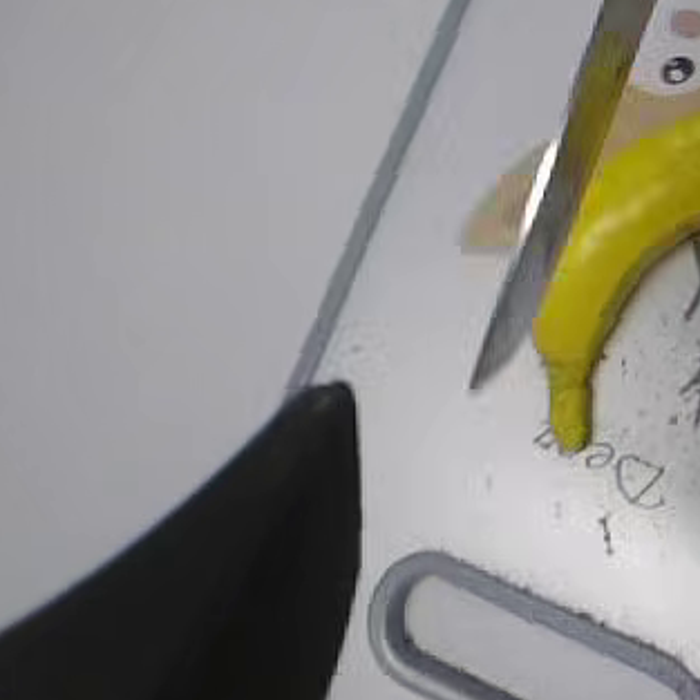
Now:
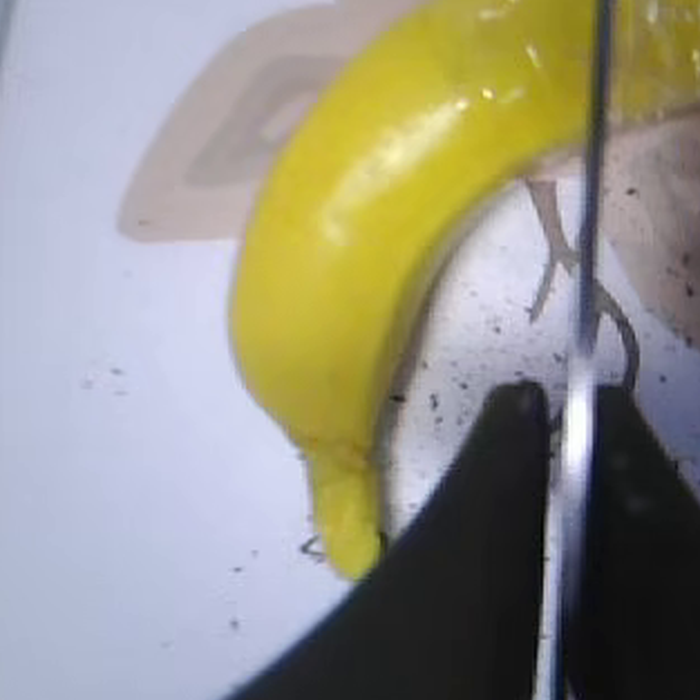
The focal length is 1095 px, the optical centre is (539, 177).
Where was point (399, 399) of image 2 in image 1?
[603, 356]
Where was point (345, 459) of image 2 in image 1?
[573, 375]
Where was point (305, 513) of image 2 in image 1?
[543, 414]
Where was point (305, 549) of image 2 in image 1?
[537, 440]
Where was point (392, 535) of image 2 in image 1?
[590, 436]
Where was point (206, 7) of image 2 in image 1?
[524, 128]
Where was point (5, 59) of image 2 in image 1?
[409, 144]
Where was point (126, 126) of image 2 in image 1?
[470, 188]
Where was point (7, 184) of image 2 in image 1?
[399, 212]
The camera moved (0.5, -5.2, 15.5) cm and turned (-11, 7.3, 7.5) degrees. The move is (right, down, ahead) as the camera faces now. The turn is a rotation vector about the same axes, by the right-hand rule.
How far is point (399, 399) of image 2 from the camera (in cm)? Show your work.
In image 1: (603, 356)
Lens distortion: small
With the camera's turn undone = (603, 356) rotated by (11, -7.3, -7.5) degrees = (472, 144)
Shift in y = 144 - 399 = -255 px
Pixels from centre = 144 - 177 = -33 px
Depth = (focal length * move down - pixels from centre * move ahead) / shift = (1095 * (-5.2) - (-33) * 15.5) / (-255) = (-5694 - (-511.5)) / (-255) = -5182.5 / (-255) = 20.3 cm
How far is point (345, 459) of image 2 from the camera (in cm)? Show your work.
In image 1: (573, 375)
Lens distortion: small
With the camera's turn undone = (573, 375) rotated by (11, -7.3, -7.5) degrees = (445, 166)
Shift in y = 166 - 459 = -293 px
Pixels from centre = 166 - 177 = -11 px
Depth = (focal length * move down - pixels from centre * move ahead) / shift = (1095 * (-5.2) - (-11) * 15.5) / (-293) = (-5694 - (-170.5)) / (-293) = -5523.5 / (-293) = 18.9 cm
